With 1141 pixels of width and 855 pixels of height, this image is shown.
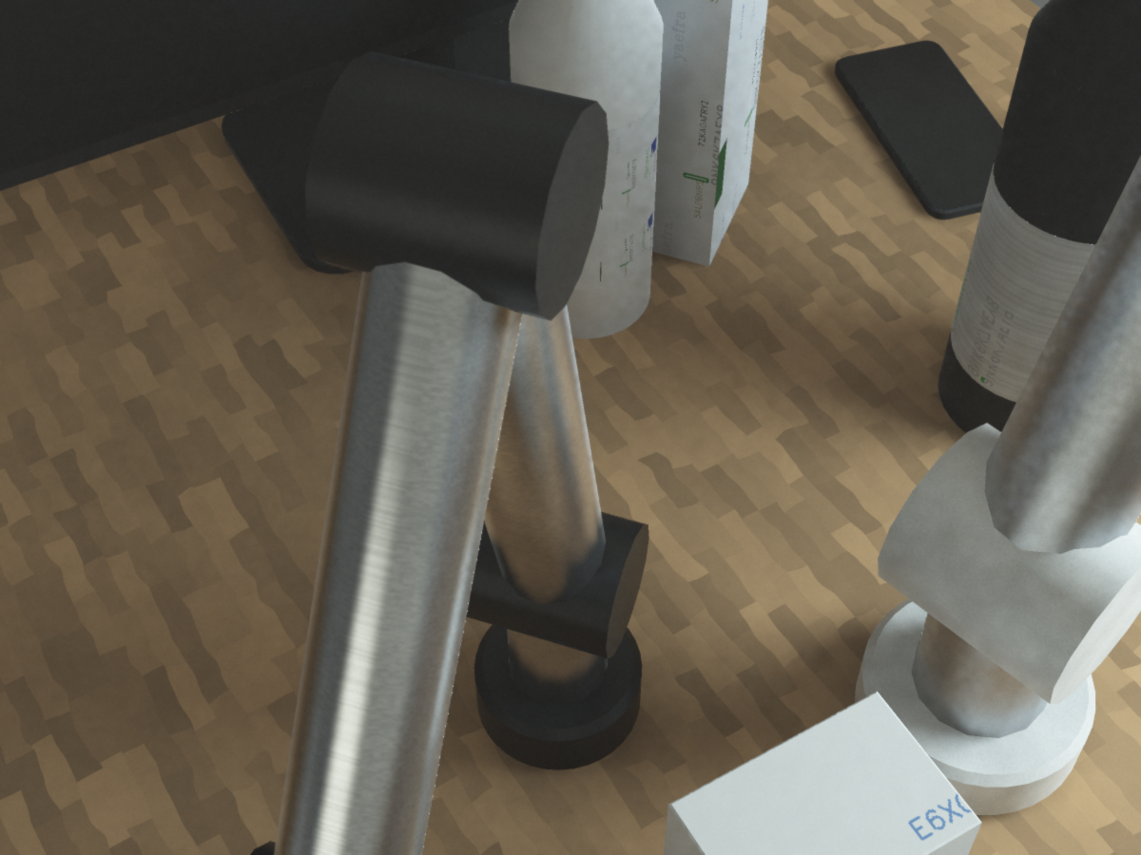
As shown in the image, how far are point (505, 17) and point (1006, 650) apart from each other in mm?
525

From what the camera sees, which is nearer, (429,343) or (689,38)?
(429,343)

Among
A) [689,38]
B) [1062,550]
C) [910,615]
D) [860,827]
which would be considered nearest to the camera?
[860,827]

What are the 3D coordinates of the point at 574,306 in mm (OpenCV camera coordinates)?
(2, -67, 902)

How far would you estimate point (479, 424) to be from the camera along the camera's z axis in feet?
1.449

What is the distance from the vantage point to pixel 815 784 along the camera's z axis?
0.573 meters

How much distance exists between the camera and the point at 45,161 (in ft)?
2.929

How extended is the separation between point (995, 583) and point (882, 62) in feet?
1.726

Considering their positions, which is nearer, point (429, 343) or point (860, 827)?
point (429, 343)

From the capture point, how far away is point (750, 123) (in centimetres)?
95.3

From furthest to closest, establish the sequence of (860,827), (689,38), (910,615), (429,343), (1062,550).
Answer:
(689,38)
(910,615)
(1062,550)
(860,827)
(429,343)

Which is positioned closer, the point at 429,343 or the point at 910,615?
the point at 429,343

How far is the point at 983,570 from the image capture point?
0.638 metres

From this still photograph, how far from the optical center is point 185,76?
35.41 inches

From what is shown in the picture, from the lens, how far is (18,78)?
0.848 meters

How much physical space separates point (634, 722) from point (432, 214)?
0.403m

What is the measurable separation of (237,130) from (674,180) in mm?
291

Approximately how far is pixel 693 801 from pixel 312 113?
0.604 m

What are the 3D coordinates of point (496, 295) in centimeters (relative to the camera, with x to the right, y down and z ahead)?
(-1.9, -3.4, 42.2)

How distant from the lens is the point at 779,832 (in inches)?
22.11

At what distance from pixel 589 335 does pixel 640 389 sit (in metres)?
0.048

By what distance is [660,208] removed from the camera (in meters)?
0.937

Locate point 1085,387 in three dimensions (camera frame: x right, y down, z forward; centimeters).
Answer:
(18.8, -1.5, 59.4)
